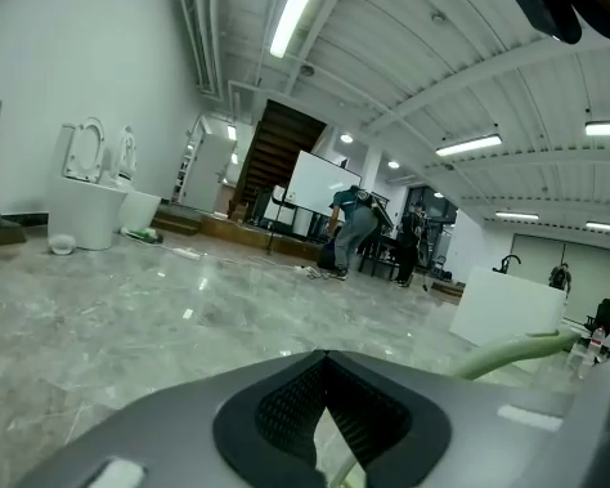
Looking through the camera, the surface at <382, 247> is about 378.3 centimetres away.
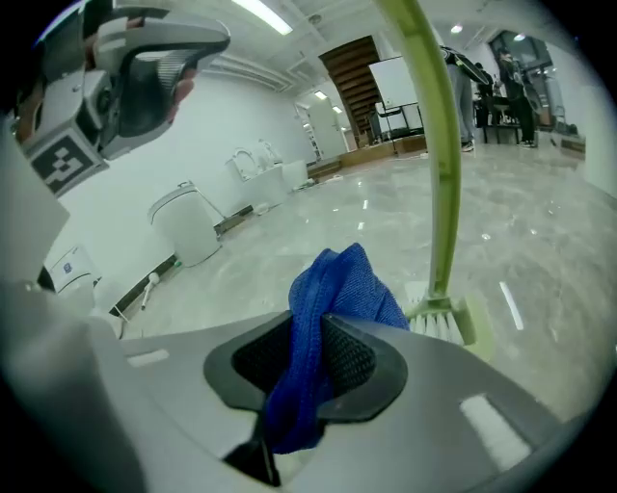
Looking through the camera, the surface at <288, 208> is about 116.5 centimetres away.
